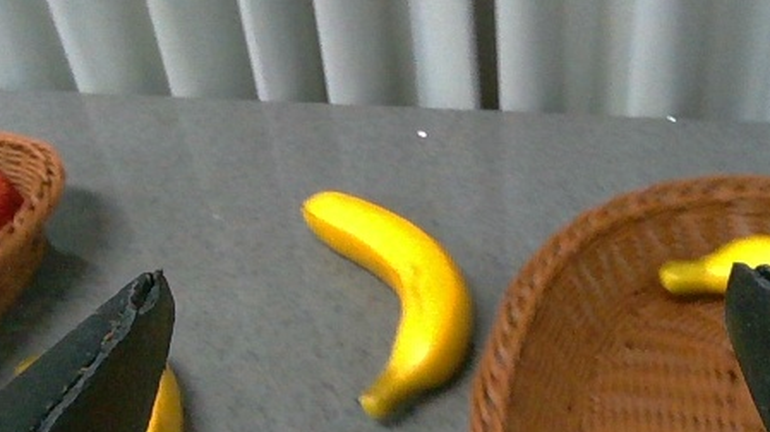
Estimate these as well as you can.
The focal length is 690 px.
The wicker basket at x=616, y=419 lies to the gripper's right.
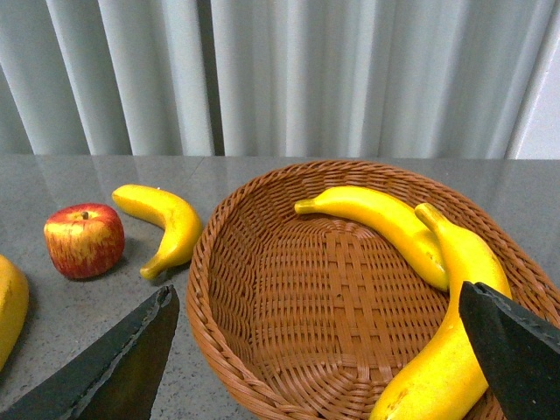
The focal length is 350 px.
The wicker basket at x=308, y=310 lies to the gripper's right.
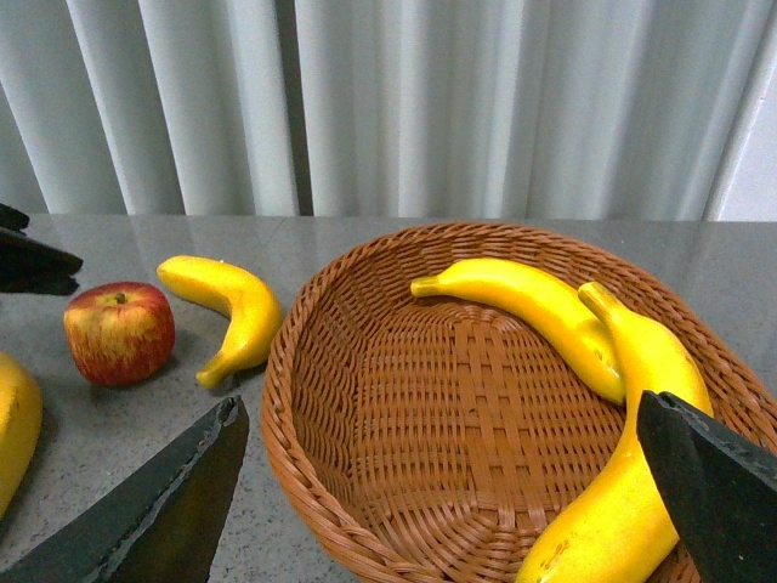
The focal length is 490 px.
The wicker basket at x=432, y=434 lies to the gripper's right.
